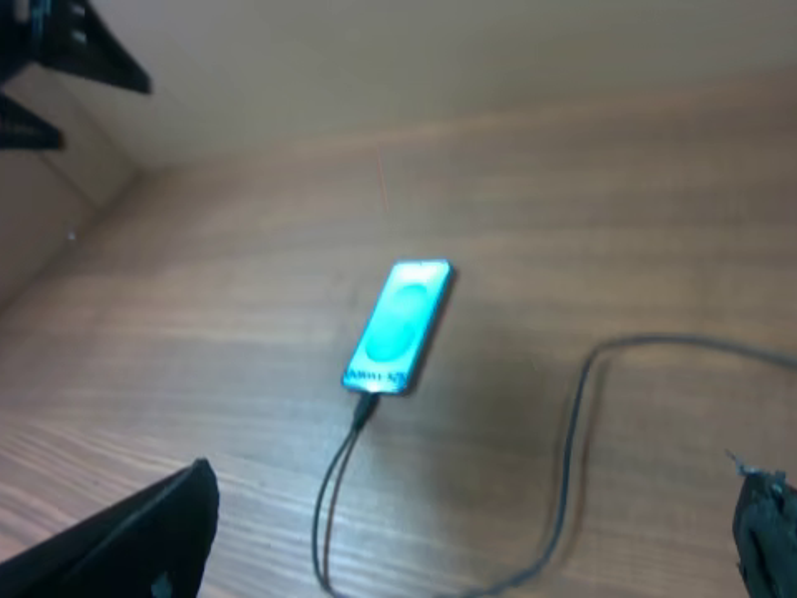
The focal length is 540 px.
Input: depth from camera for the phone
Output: 48.3 centimeters
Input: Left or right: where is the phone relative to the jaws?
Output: left
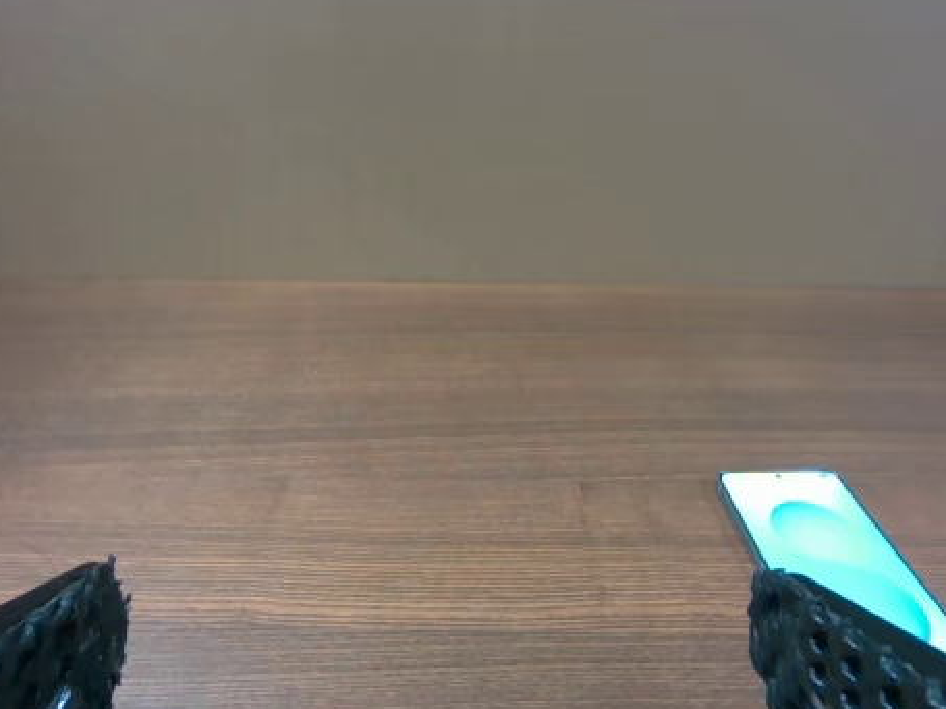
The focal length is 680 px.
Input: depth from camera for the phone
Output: 34.1 centimeters
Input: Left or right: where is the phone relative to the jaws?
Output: right
